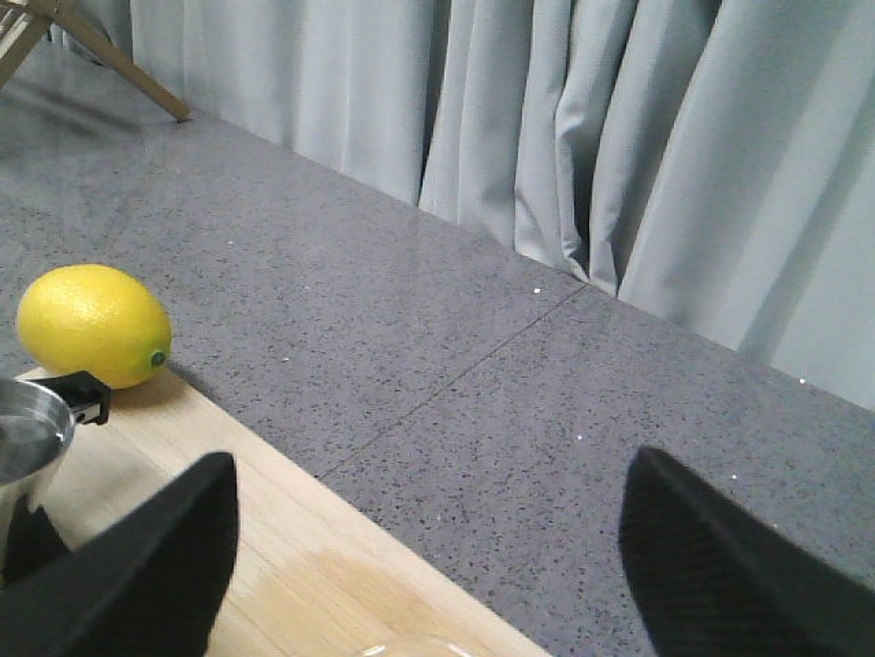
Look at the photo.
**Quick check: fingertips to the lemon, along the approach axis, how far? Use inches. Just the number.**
8.7

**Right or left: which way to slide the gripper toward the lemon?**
left

